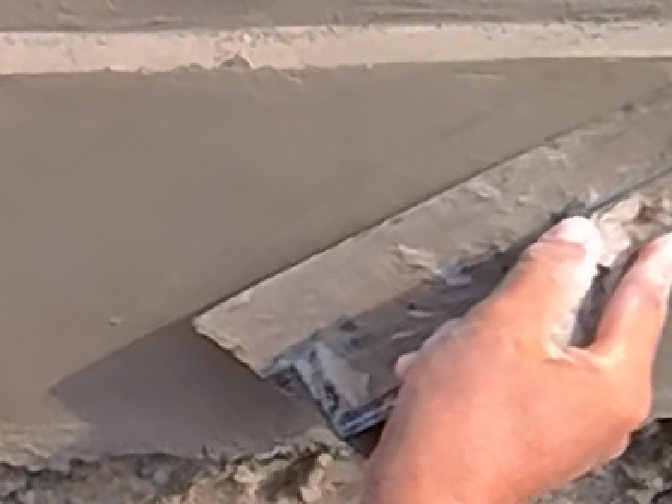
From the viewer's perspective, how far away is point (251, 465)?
0.543 metres

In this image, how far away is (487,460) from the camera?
1.058ft

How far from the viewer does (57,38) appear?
0.349 metres

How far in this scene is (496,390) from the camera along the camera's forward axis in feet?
1.070

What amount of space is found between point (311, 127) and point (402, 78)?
1.39 inches

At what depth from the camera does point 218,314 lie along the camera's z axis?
0.414 meters

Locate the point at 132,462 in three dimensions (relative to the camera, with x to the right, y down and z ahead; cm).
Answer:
(-10.4, 10.8, 55.0)

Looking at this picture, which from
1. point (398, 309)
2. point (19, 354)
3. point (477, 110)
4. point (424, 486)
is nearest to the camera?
point (424, 486)

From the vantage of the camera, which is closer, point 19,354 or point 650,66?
point 650,66

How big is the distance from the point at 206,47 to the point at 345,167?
0.202 feet

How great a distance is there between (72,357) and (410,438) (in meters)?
0.192

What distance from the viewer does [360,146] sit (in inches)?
14.20

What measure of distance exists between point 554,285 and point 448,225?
55mm

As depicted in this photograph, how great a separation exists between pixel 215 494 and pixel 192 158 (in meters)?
0.262

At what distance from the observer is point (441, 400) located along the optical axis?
1.076 ft

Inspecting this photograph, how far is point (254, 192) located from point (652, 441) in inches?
11.48

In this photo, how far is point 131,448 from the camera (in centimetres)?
52.4

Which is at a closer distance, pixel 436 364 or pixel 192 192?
pixel 436 364

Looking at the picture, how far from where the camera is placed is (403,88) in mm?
343

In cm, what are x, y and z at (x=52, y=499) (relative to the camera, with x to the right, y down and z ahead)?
(-14.9, 13.1, 56.7)

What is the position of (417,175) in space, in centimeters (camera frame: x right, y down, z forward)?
(2.9, -2.7, 37.2)

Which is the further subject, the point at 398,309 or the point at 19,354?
the point at 19,354

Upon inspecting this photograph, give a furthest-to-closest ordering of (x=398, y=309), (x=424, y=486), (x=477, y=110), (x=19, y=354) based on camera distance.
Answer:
(x=19, y=354)
(x=398, y=309)
(x=477, y=110)
(x=424, y=486)
